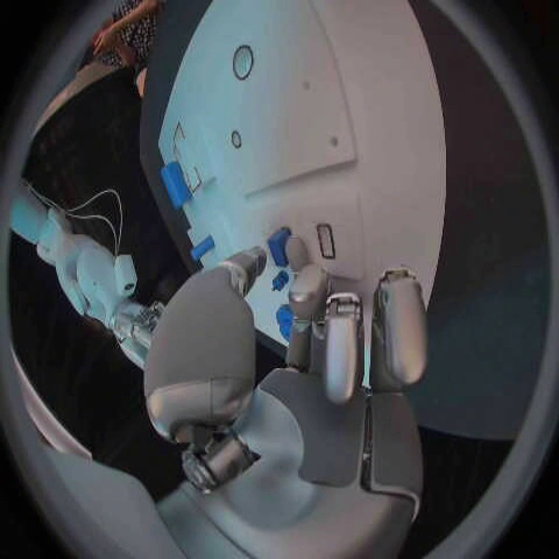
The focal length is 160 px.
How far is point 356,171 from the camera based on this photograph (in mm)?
79

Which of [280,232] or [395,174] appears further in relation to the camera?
[280,232]

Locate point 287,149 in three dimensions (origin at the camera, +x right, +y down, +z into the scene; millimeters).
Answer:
(4, -69, 92)

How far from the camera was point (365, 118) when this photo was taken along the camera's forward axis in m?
0.060

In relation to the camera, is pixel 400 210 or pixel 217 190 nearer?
pixel 400 210

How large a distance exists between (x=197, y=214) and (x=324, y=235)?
0.232 meters

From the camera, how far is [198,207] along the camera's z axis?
23.0 centimetres

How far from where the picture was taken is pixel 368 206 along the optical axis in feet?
0.279

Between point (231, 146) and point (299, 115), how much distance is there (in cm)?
7.3

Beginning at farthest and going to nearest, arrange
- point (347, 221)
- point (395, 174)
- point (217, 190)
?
1. point (217, 190)
2. point (347, 221)
3. point (395, 174)

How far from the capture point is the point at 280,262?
5.24 inches

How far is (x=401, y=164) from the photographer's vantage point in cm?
6.1

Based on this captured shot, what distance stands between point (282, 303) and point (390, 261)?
14.9cm

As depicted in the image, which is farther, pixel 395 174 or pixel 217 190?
pixel 217 190

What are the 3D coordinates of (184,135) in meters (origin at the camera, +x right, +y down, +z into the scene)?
(-0.111, -0.131, 0.130)

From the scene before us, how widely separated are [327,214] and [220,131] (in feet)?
0.385

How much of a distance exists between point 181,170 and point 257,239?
0.172 m

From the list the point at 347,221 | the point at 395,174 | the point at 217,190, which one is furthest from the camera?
the point at 217,190

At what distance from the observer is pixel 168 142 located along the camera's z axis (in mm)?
185

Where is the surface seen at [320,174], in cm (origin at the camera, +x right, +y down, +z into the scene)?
(2.6, -5.6, 9.4)

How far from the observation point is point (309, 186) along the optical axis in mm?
103

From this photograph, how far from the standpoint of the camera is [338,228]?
102 mm

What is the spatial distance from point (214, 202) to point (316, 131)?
0.524ft
